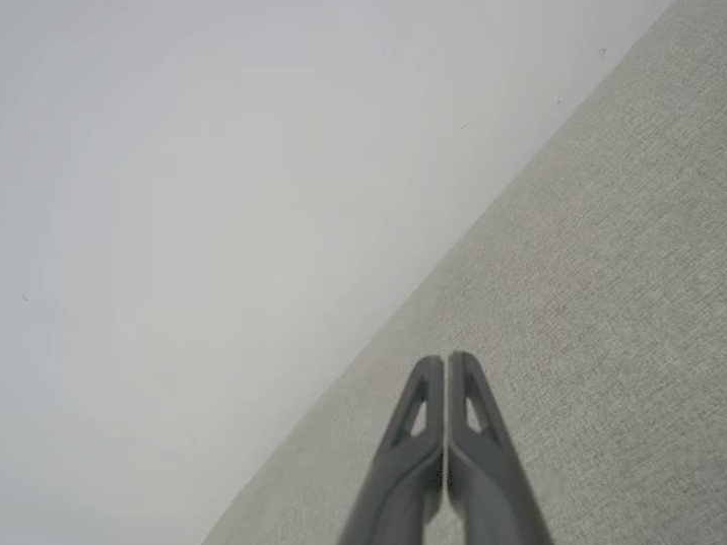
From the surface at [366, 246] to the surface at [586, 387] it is 38.0 centimetres.
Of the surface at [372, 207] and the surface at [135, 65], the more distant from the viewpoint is the surface at [372, 207].
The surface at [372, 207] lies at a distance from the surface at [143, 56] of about 24.7 centimetres.
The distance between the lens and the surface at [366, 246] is 56.5 centimetres.
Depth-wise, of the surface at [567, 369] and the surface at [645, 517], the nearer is the surface at [645, 517].
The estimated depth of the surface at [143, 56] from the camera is 46.8 centimetres.
